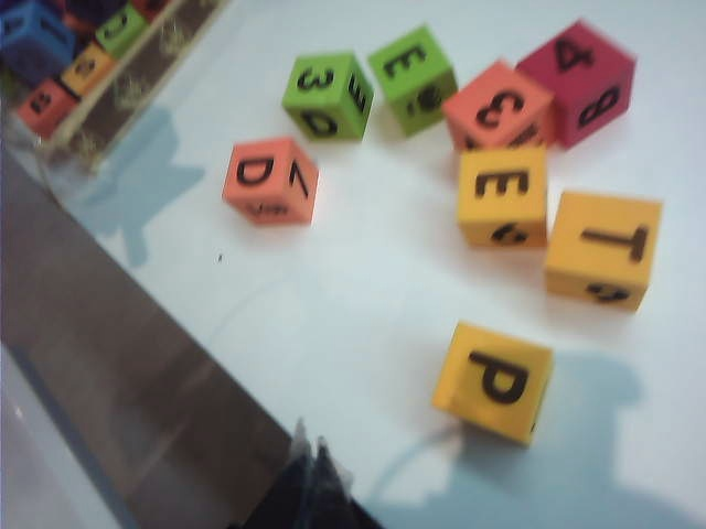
- width of the green block at column 413, row 71 more than 2 centimeters? Reply YES or NO.
- YES
- Estimate the width of the P-topped block at column 493, row 379: is it above 3 centimeters? Reply YES or NO.
- YES
- Moving the pink cube at column 587, row 72 toward the green block at column 413, row 71: is that a move to the left or to the right in this view?
- left
- Assuming the P-topped block at column 493, row 379 stays put, should the green block at column 413, row 71 be carried down or up in the picture to reach it?
- down
- To land on the pink cube at column 587, row 72, should the P-topped block at column 493, row 379 move up or down on screen?
- up
